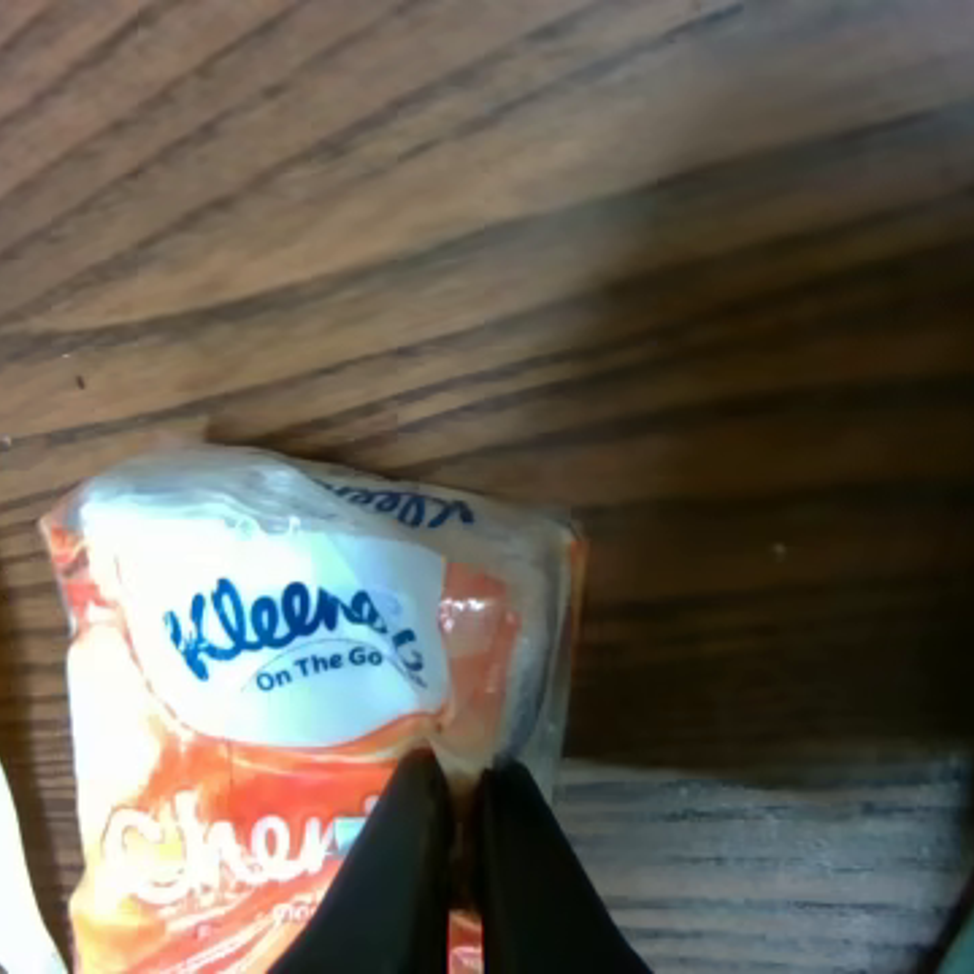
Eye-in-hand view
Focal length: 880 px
Do you need to move left to be aligned with the packet @ column 326, row 610? Return a boolean.
=> True
What's the depth to the packet @ column 326, row 610? Round it.
=> That's 8 centimeters.
